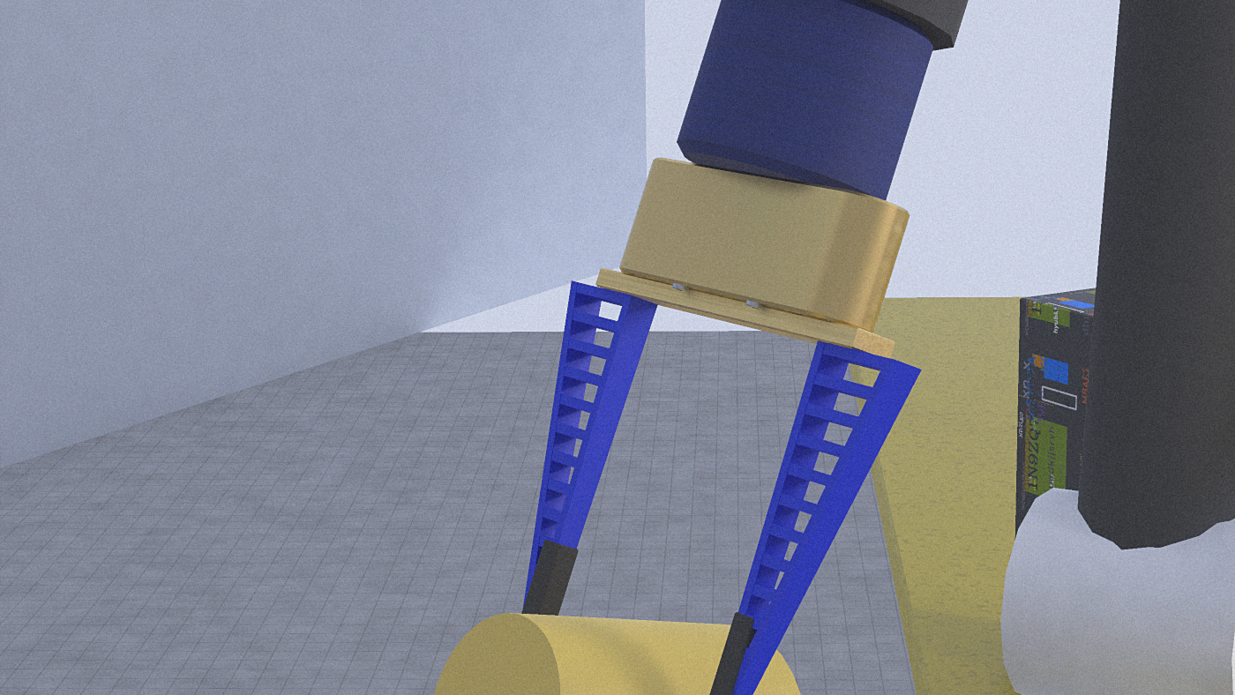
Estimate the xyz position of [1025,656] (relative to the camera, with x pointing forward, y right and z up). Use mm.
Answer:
(1153, 182, -138)

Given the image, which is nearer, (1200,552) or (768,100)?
(768,100)

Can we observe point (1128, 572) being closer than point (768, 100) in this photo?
No

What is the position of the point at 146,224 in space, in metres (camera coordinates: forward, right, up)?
(4.764, -0.866, 0.227)

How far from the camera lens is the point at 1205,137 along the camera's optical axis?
111.5cm

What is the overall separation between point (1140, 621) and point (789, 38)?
47.6 centimetres

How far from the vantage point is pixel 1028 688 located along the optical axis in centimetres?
116.9

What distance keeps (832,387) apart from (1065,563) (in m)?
0.460

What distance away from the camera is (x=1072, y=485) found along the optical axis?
133.6cm

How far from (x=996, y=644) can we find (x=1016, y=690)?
0.251m

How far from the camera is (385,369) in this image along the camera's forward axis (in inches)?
205.16

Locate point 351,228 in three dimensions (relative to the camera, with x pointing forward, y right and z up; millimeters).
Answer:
(5318, -547, 244)

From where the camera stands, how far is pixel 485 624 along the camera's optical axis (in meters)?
0.740

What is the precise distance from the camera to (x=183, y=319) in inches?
192.12

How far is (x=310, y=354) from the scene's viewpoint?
5.239 meters

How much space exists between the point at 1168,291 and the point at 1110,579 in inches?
5.05

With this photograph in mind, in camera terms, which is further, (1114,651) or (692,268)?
(1114,651)

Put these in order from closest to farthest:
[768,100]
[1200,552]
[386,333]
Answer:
[768,100] < [1200,552] < [386,333]

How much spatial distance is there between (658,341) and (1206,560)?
433.0cm

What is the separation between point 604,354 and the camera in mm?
790

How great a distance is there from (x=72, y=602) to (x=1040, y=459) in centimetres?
260.6

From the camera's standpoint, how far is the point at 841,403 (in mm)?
4877

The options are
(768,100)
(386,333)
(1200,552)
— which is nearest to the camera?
(768,100)
